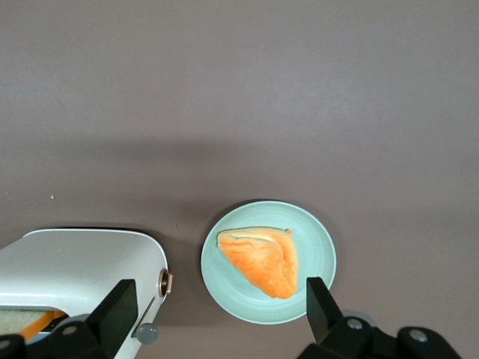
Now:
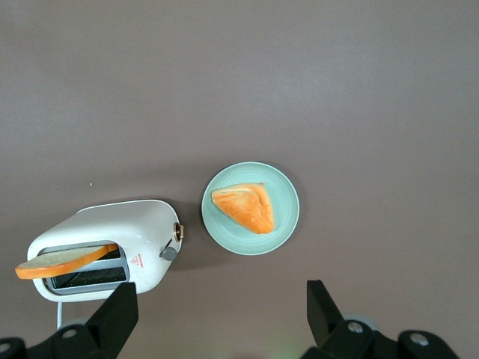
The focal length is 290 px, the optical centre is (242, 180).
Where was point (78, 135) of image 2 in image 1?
[43, 128]
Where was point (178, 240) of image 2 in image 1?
[163, 295]
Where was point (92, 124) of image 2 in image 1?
[64, 115]
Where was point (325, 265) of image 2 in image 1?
hidden
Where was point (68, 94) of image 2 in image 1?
[34, 68]
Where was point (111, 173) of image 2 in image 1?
[82, 187]
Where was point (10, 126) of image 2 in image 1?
out of view
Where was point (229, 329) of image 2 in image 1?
out of view
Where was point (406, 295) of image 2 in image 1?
out of view
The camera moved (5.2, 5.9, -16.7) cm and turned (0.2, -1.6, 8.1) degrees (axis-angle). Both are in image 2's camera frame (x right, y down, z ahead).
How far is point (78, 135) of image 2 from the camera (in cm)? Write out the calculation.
Match in image 1: (43, 128)
Lens distortion: small
Corrected for the turn = (43, 128) rotated by (-0.2, 1.6, -8.1) degrees = (50, 157)
Parallax in x = 50 - 78 = -28 px
Pixels from centre = 50 - 242 = -192 px
Depth = (focal length × move right - pixels from centre × move ahead) / parallax = (290 × 5.2 - (-192) × (-16.7)) / (-28) = (1508 - 3206.4) / (-28) = -1698.4 / (-28) = 60.7 cm
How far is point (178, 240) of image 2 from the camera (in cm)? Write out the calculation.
Match in image 1: (163, 295)
Lens distortion: small
Corrected for the turn = (163, 295) rotated by (-0.2, 1.6, -8.1) degrees = (188, 305)
Parallax in y = 305 - 240 = 65 px
Pixels from centre = 305 - 180 = 125 px
Depth = (focal length × move down - pixels from centre × move ahead) / parallax = (290 × 5.9 - 125 × (-16.7)) / 65 = (1711 - (-2087.5)) / 65 = 3798.5 / 65 = 58.4 cm
